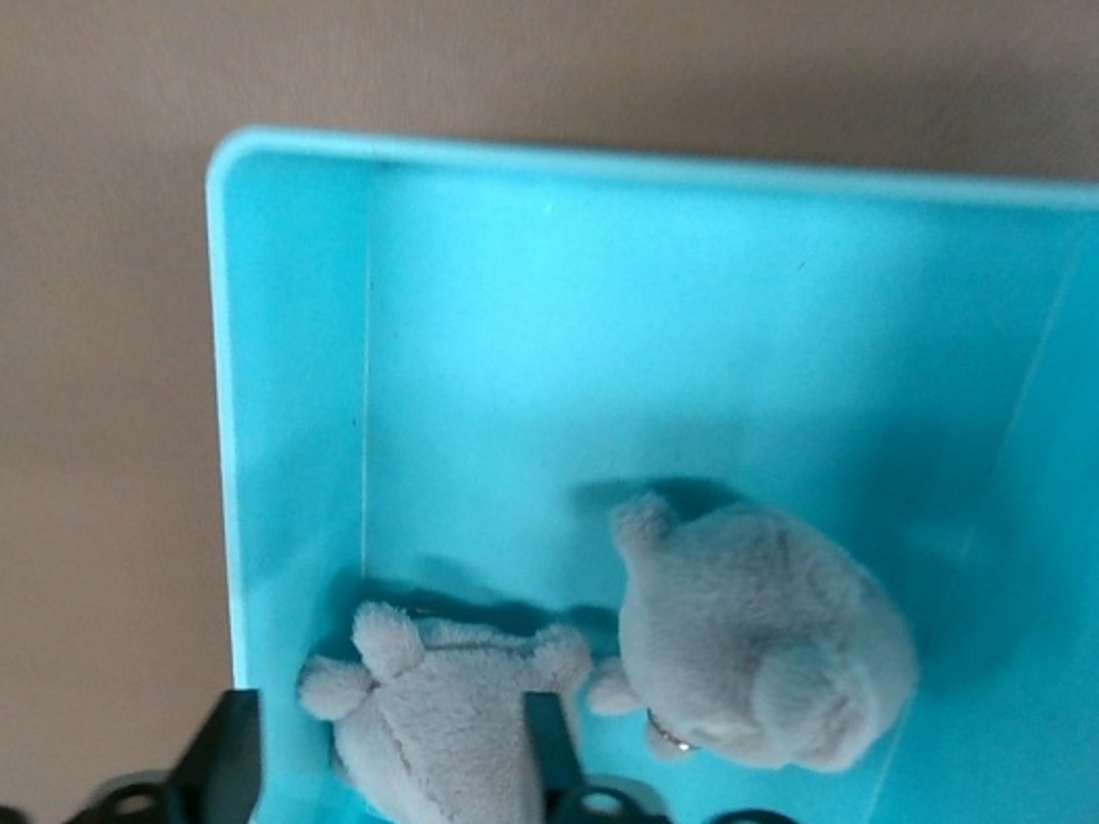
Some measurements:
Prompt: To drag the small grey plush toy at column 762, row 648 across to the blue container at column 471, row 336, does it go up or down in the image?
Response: up

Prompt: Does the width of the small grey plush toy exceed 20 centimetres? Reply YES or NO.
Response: NO

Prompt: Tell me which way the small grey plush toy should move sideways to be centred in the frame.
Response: left

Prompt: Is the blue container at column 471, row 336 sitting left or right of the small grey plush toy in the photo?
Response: left

